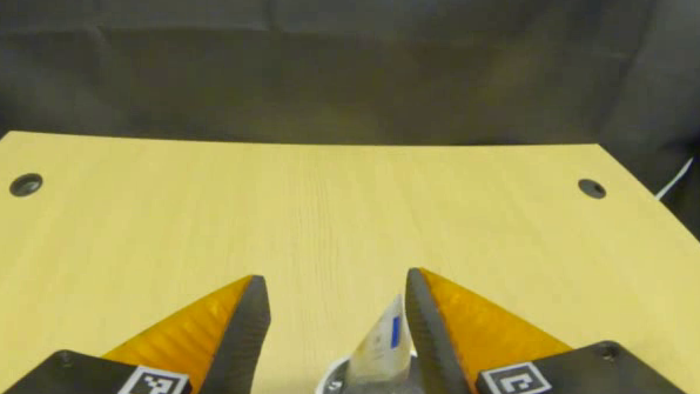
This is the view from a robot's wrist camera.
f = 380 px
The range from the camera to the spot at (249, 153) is five hundred forty-six millimetres.
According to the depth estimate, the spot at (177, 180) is four hundred sixty-eight millimetres from the camera.
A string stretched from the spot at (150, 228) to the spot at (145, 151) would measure one hundred eighty-nine millimetres.
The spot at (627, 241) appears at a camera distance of four hundred fifty-five millimetres.
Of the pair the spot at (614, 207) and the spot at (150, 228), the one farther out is the spot at (614, 207).
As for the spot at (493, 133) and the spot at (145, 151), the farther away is the spot at (493, 133).
